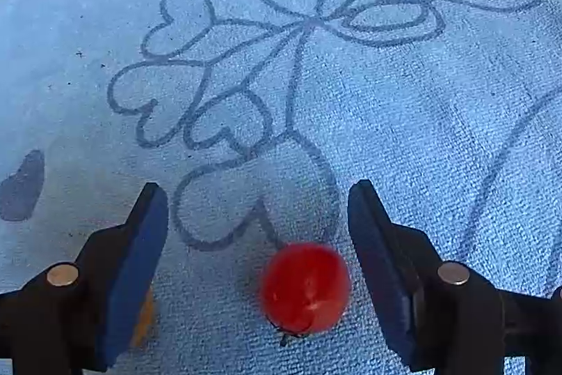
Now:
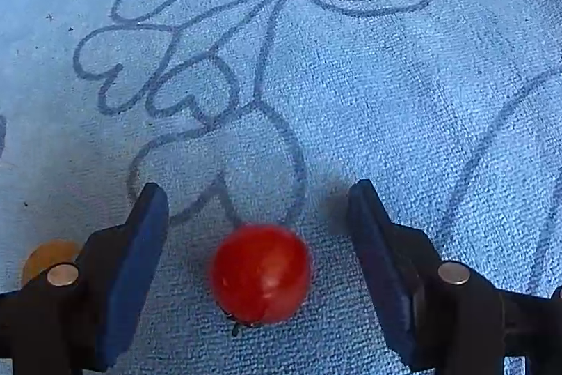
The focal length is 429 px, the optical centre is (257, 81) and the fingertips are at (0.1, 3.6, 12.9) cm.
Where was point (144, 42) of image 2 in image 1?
[176, 78]
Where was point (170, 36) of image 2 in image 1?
[201, 71]
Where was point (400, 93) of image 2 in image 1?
[421, 118]
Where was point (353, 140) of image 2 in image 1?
[381, 163]
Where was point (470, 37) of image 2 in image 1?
[482, 61]
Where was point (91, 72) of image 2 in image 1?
[127, 107]
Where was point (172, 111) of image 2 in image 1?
[210, 143]
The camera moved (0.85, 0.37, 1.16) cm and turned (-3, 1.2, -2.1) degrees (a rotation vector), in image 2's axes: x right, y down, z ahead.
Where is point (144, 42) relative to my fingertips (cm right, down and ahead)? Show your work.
Match in image 1: (176, 78)
Lens distortion: too large to triangulate
Estimated depth: about 18.2 cm
Right of the camera = (x - centre x) * depth / focal length = (144 - 257) * 18.2 / 429 = -4.8 cm
Down from the camera = (y - centre y) * depth / focal length = (42 - 81) * 18.2 / 429 = -1.7 cm
Offset = (right, down, depth) - fingertips = (-4.8, -1.7, 18.2) - (0.1, 3.6, 12.9) = (-4.9, -5.3, 5.3) cm
Would the fingertips close on that exact spot? no
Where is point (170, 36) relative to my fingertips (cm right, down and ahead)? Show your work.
Match in image 1: (201, 71)
Lens distortion: too large to triangulate
Estimated depth: about 18.2 cm
Right of the camera = (x - centre x) * depth / focal length = (170 - 257) * 18.2 / 429 = -3.7 cm
Down from the camera = (y - centre y) * depth / focal length = (36 - 81) * 18.2 / 429 = -1.9 cm
Offset = (right, down, depth) - fingertips = (-3.7, -1.9, 18.2) - (0.1, 3.6, 12.9) = (-3.8, -5.5, 5.3) cm
Would the fingertips close on that exact spot? no
